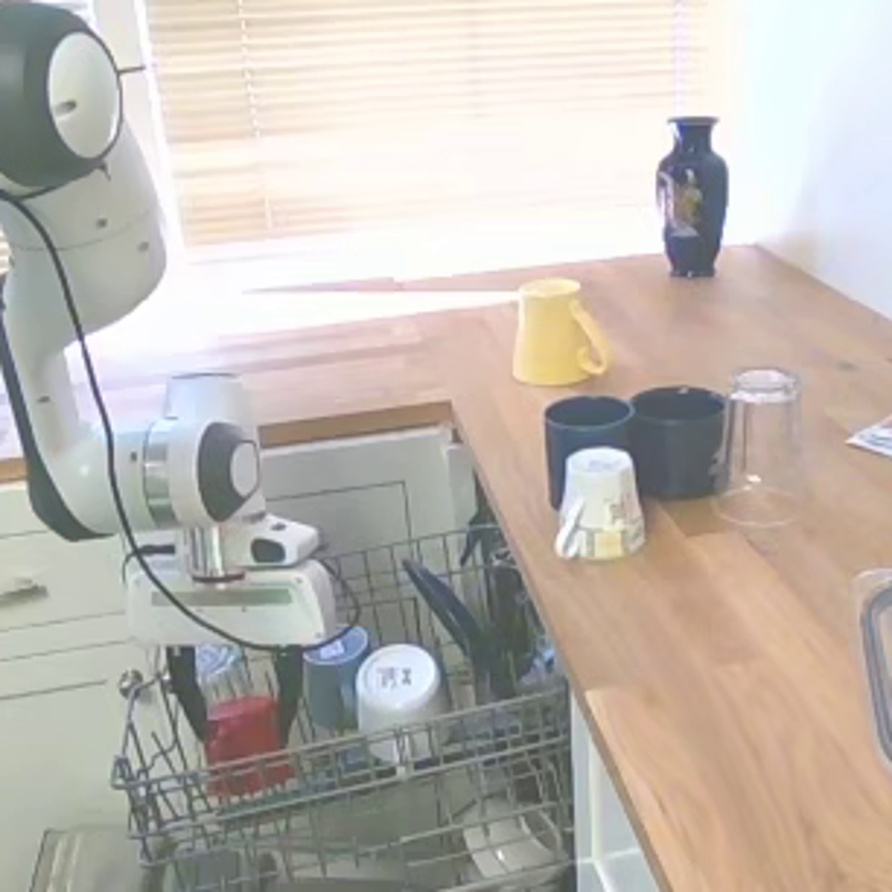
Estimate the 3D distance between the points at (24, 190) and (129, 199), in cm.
6.6
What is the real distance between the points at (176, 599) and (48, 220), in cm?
44.0
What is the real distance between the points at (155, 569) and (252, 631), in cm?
10.9
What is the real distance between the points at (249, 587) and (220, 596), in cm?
3.1
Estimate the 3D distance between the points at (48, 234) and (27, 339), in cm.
11.1
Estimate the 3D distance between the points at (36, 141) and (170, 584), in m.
0.55
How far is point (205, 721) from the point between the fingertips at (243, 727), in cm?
4.0
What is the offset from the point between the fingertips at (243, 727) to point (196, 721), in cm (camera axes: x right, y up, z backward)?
-4.4, 0.7, 0.4
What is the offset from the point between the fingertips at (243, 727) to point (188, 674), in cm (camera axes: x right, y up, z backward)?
-5.1, 5.3, 1.0
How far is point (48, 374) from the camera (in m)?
0.89
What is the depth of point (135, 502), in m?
0.94
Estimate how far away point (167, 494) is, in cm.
94.2
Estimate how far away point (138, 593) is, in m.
1.09
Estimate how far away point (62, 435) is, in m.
0.93
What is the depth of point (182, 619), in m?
1.08
